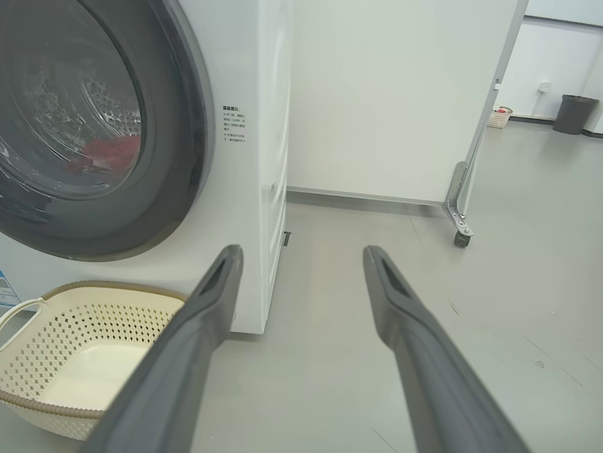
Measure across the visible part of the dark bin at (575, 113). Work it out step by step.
Real span: about 27.4 cm
Edge pixels: (569, 133), (581, 96)
Span in the image = sqrt((581 - 569)^2 + (133 - 96)^2) = 39 px
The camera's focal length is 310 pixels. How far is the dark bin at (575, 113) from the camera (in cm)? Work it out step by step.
Distance = focal length * real span / span in the image = 310 * 27.4 / 39 = 217.8 cm
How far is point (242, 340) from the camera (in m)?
0.643
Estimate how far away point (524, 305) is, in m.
0.787
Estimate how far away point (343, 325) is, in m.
0.693
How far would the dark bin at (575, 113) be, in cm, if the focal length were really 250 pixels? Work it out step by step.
Distance = focal length * real span / span in the image = 250 * 27.4 / 39 = 175.6 cm
